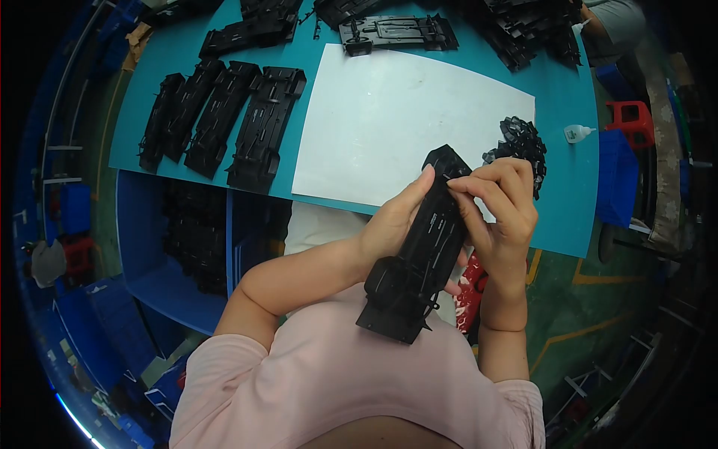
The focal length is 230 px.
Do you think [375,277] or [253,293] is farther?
[253,293]

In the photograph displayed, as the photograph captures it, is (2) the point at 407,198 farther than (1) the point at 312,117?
No

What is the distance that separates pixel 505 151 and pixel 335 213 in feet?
0.99

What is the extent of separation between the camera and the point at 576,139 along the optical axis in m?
0.29

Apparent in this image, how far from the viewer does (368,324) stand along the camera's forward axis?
17.9cm

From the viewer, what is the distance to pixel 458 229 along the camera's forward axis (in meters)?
0.22

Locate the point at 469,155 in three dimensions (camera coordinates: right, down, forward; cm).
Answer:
(15.3, -9.8, 31.9)

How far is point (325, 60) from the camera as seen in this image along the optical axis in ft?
0.96

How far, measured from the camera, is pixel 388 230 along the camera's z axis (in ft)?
0.61

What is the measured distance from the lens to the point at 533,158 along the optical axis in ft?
0.96

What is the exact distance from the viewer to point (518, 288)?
208 millimetres

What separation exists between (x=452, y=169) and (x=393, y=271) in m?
0.11

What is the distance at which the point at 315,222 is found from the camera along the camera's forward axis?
0.41 metres

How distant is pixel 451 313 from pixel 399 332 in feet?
0.98

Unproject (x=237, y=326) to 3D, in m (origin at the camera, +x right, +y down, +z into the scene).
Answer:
(-0.158, 0.128, 0.223)

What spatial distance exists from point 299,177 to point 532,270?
1467mm

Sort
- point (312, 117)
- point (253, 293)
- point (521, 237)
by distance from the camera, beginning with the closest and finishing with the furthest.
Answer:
point (521, 237) < point (253, 293) < point (312, 117)

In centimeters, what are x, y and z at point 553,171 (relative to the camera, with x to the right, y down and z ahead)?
(34.4, -9.1, 32.3)

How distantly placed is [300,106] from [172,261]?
1012mm

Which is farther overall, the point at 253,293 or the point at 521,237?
the point at 253,293

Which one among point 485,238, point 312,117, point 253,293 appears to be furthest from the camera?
point 312,117

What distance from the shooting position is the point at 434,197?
0.21 m

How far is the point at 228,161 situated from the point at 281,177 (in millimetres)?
95
